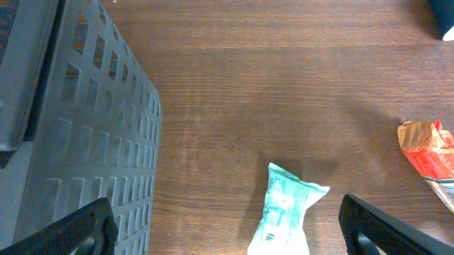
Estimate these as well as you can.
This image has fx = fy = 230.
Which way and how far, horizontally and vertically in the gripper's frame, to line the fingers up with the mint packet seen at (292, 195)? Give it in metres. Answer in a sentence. To line the gripper up with the mint packet seen at (292, 195) in its own frame, it should move 0.087 m to the right and 0.144 m down.
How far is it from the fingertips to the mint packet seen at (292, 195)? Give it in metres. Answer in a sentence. The distance from the fingertips to the mint packet seen at (292, 195) is 0.237 m.
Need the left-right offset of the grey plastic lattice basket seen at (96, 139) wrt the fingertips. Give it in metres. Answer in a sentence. The left/right displacement of the grey plastic lattice basket seen at (96, 139) relative to the tool tip is 0.101 m to the left.
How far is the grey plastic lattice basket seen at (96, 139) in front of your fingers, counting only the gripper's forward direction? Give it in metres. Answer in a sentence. The approach-axis offset between the TCP and the grey plastic lattice basket seen at (96, 139) is 0.085 m.
